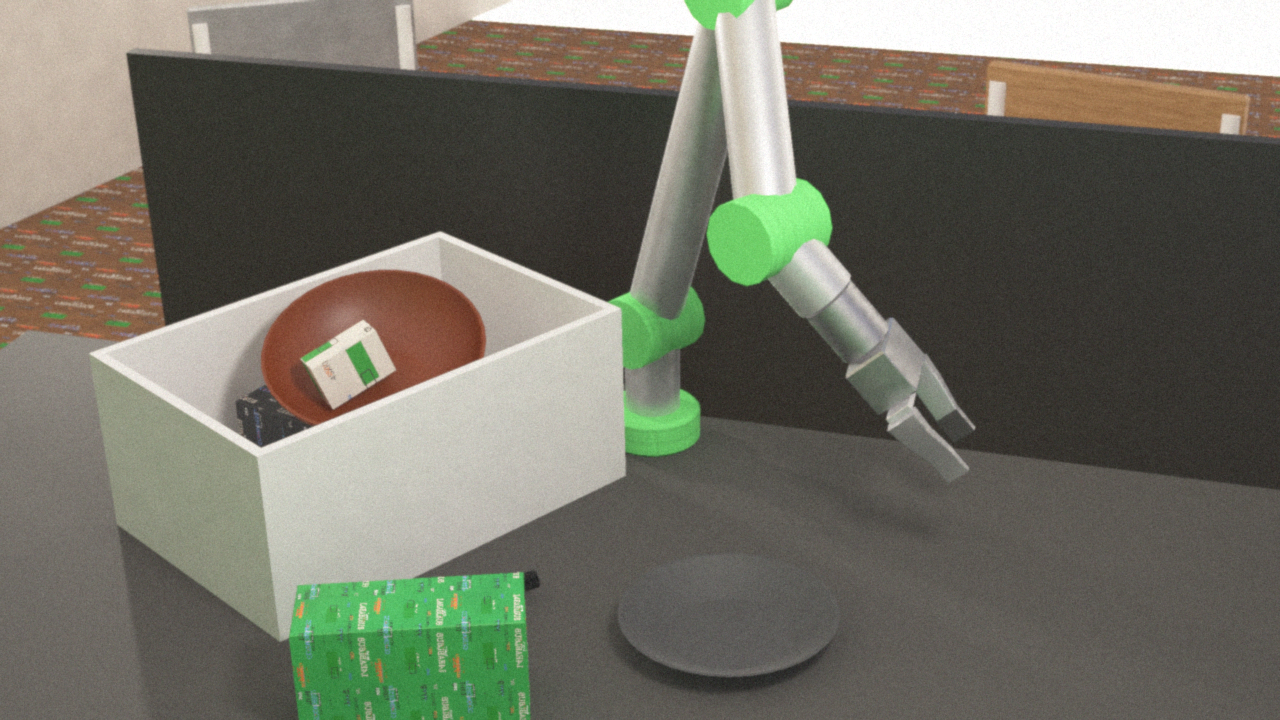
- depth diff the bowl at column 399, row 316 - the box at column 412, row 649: 0.34 m
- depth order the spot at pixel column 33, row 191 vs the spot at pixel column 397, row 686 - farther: The spot at pixel column 33, row 191
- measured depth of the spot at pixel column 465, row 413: 1.59 m
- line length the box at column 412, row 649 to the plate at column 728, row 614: 0.29 m
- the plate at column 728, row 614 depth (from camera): 1.54 m
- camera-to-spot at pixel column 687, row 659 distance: 1.49 m
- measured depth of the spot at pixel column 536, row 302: 1.76 m
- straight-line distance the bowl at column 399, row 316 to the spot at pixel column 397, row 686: 0.43 m
